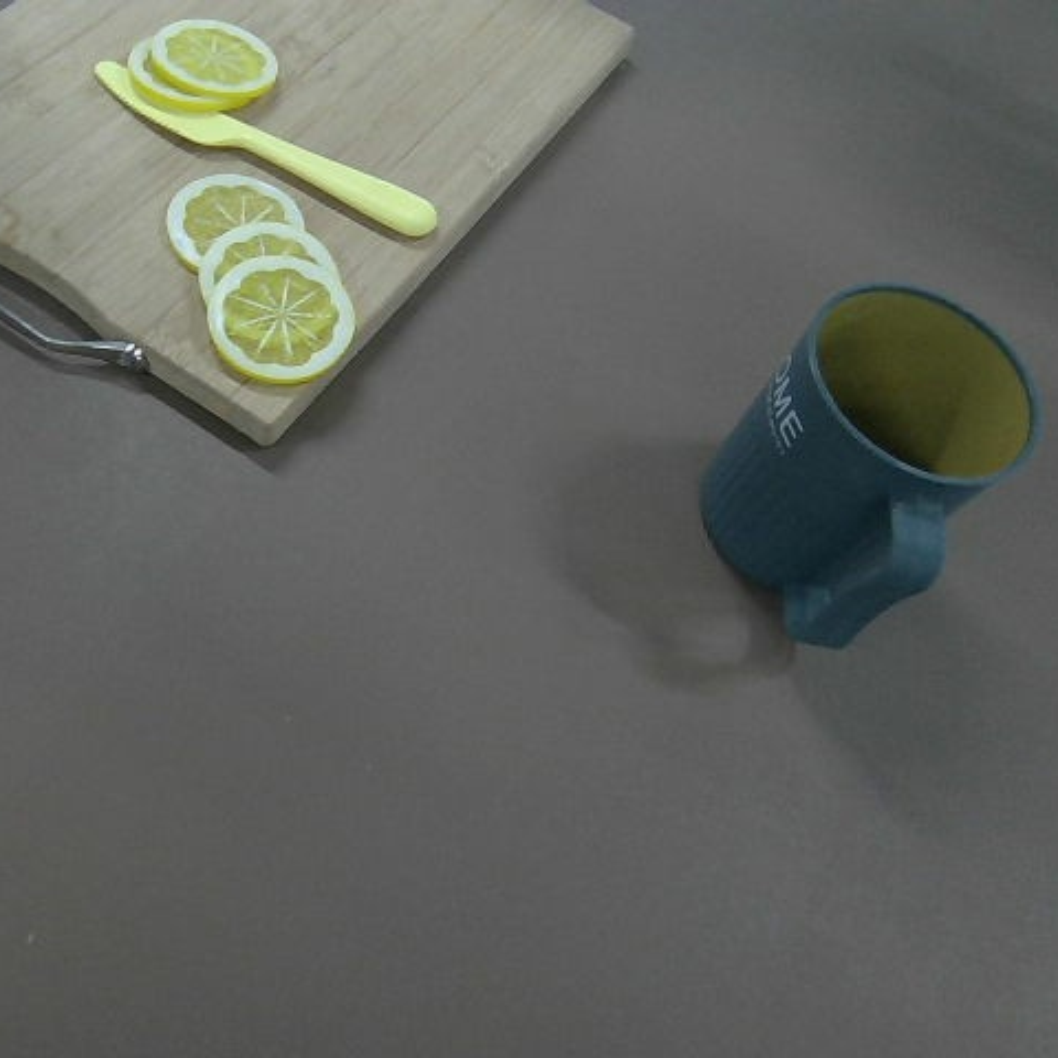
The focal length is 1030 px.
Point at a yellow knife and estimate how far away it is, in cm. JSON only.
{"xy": [389, 203], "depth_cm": 44.4}
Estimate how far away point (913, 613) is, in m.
0.41
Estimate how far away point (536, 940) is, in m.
0.33
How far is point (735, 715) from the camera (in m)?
0.38
